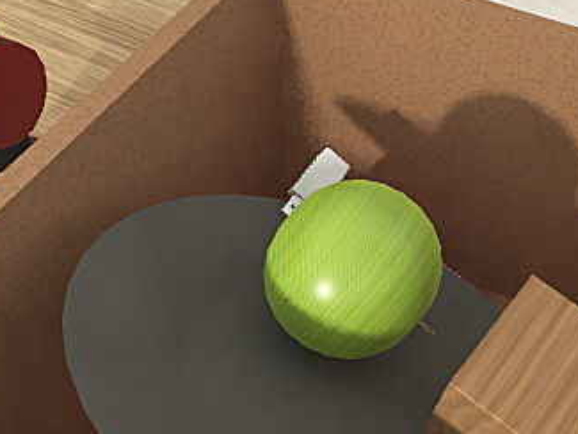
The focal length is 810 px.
[request] Report the depth value at the cube seen at (541, 399).
[reply] 11.2 inches
[request] Which of the plug seen at (315, 178) and the plate seen at (297, 425) is at the front, depth-wise?
[reply] the plate
[request] Figure out the depth difference between the surface at (514, 107) and the closer surface at (395, 228)
[reply] 4.7 inches
[request] What's the distance to the surface at (413, 116) from the camera position?
[reply] 19.5 inches
[request] Which is the more distant of the surface at (500, 144) and the surface at (141, 337)?
[reply] the surface at (500, 144)
